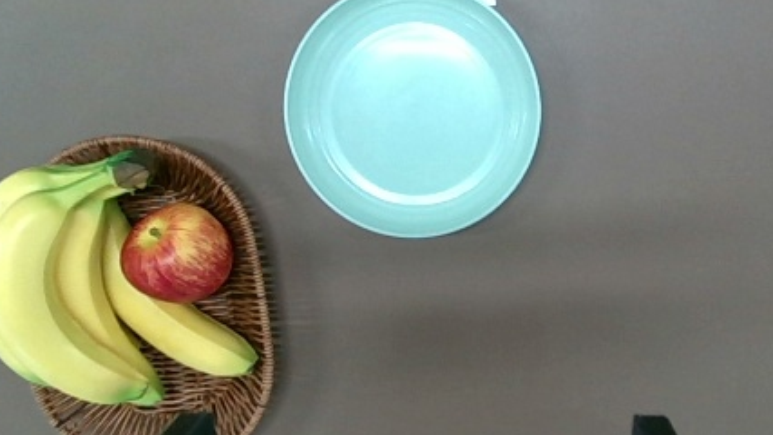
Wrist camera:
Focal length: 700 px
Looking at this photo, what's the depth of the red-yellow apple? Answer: Somewhere near 20.1 in.
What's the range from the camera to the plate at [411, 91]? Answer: Around 21.9 in.
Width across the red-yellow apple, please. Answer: About 2.8 in.
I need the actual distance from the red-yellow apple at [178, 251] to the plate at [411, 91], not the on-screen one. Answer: Just about 8.3 in.
